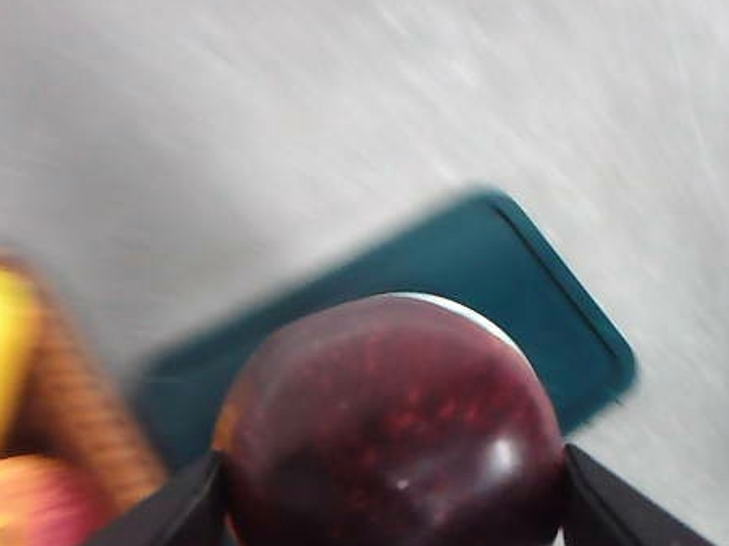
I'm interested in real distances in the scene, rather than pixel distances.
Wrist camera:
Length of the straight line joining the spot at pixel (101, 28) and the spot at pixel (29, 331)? 25.9 cm
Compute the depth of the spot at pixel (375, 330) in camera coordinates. 11.5 cm
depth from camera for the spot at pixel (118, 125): 49.2 cm
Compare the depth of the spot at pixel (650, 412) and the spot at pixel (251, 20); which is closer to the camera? the spot at pixel (650, 412)
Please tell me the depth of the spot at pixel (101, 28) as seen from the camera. 52.2 cm
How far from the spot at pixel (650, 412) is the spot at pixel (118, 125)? 38.7 cm
